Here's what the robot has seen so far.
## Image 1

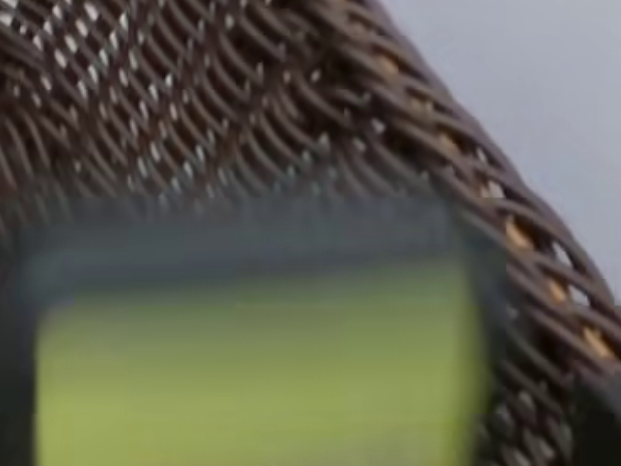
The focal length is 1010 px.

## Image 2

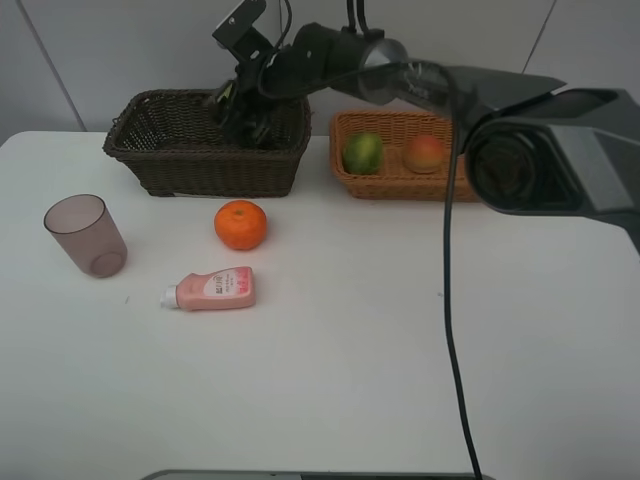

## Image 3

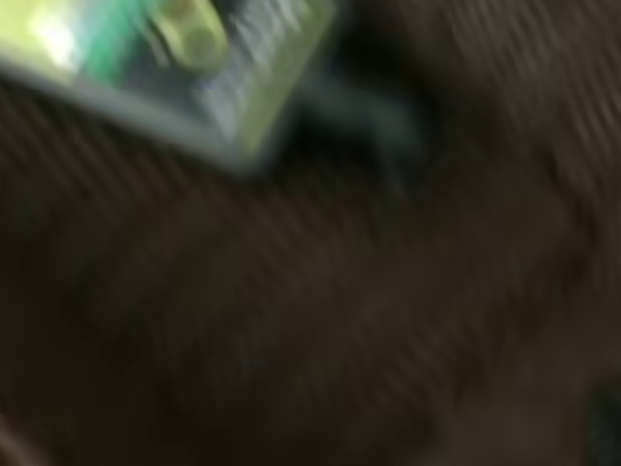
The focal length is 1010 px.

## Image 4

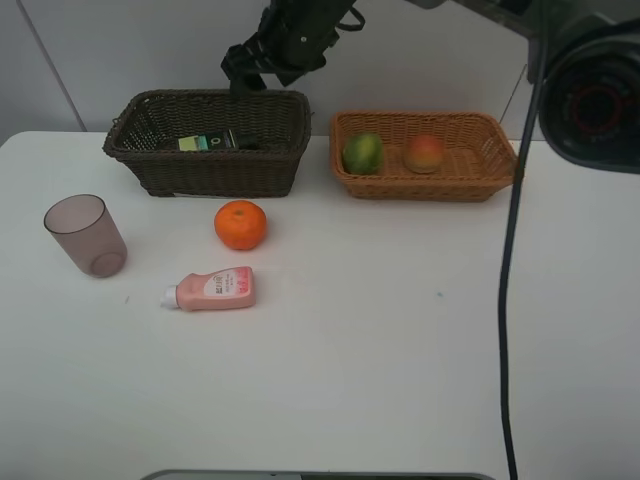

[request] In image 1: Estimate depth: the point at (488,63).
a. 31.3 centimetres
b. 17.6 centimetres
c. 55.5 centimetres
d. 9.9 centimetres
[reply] a. 31.3 centimetres
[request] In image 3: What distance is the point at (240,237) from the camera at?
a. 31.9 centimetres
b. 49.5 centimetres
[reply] a. 31.9 centimetres
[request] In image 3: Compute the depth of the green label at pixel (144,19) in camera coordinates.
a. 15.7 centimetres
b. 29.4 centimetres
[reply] b. 29.4 centimetres
